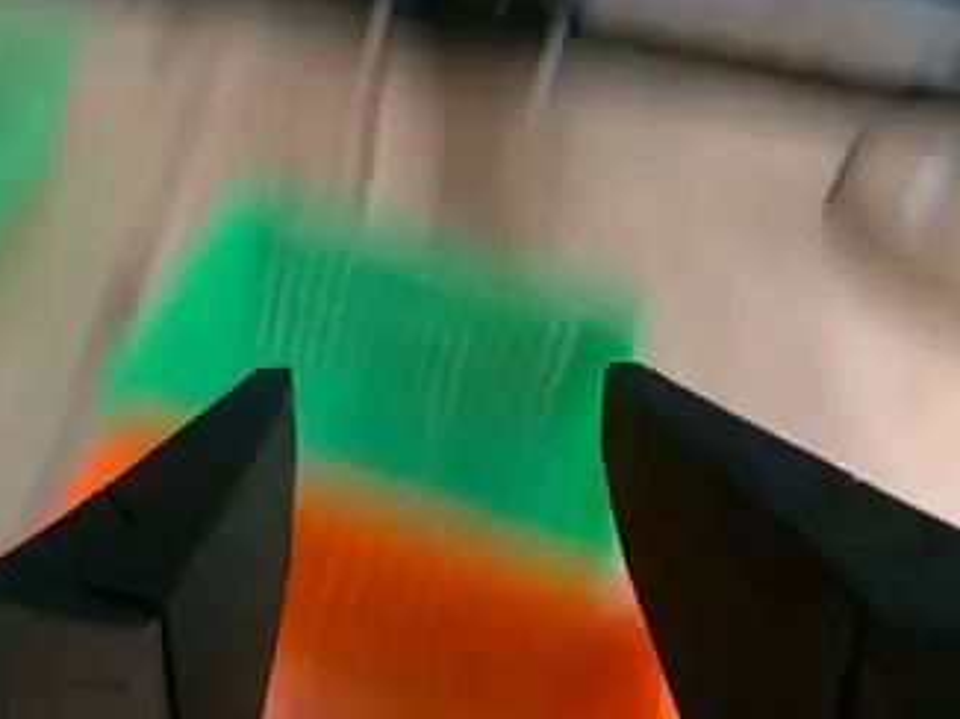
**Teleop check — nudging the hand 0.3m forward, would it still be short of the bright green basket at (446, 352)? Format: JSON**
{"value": false}

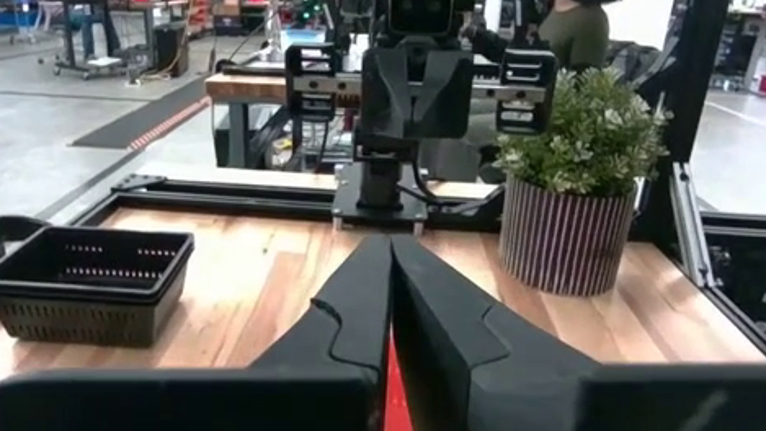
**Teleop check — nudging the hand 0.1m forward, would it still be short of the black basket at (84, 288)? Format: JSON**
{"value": true}

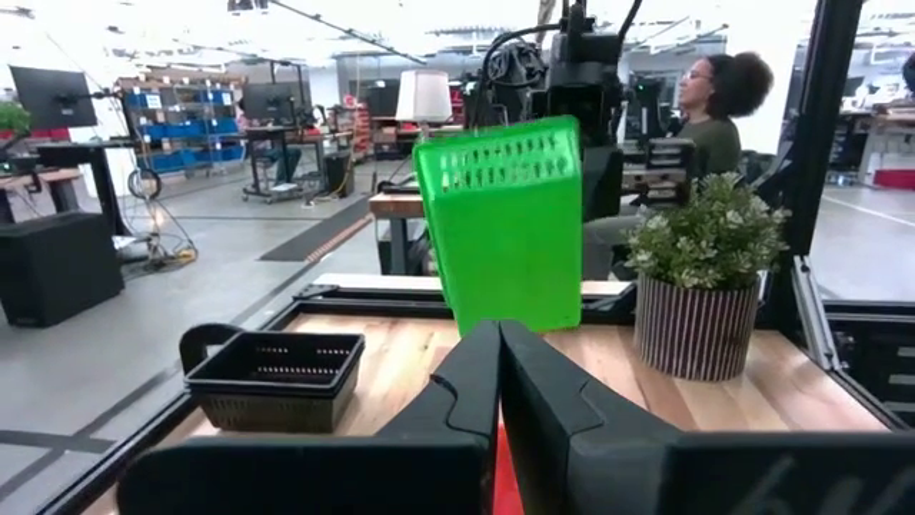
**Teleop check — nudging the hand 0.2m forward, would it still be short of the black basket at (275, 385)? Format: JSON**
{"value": true}

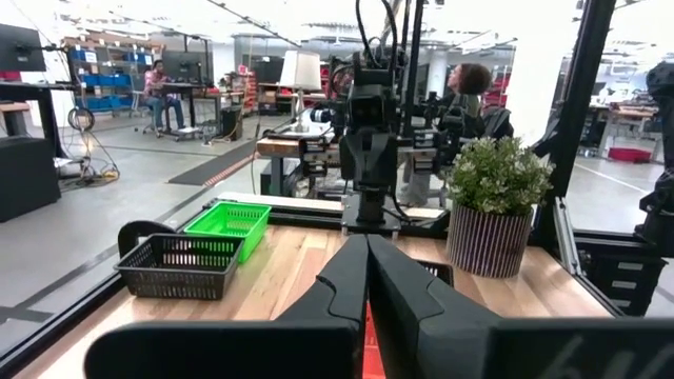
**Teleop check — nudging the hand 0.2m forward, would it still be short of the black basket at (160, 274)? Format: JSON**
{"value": true}

